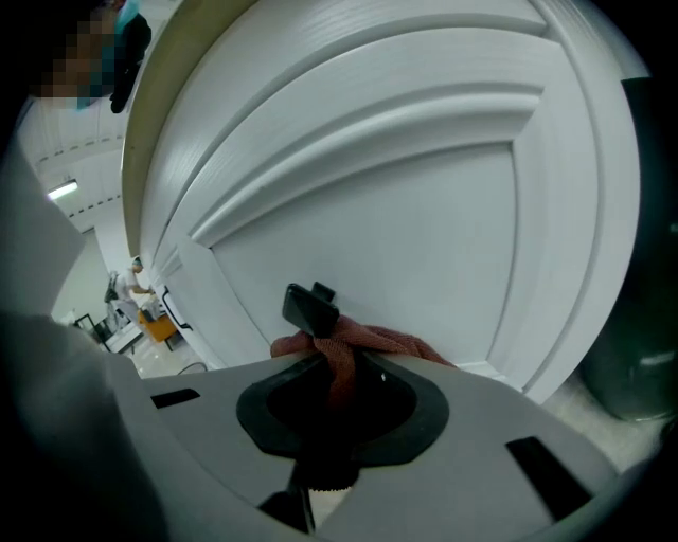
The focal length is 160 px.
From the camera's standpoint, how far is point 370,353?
9.0cm

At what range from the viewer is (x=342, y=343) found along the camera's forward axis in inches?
3.66

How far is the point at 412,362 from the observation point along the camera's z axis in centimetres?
7.8

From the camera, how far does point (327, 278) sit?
9.1 centimetres

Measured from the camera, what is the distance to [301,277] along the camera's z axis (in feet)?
0.316

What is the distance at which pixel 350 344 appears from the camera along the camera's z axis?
0.094m

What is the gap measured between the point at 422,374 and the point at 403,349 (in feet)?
0.090

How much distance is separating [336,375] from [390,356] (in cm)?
3.5

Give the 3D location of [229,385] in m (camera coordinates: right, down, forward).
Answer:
(-0.053, 0.055, 0.055)

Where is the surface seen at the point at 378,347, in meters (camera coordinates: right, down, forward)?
(0.024, 0.051, 0.094)

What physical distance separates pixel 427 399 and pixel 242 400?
0.244 ft

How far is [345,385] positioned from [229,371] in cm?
6.6

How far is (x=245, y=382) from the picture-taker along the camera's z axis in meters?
0.059

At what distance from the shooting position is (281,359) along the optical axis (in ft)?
0.266

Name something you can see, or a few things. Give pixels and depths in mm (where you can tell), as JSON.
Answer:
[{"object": "cloth", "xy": [341, 358], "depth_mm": 88}, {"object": "white recessed cabinet panel", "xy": [414, 233]}]
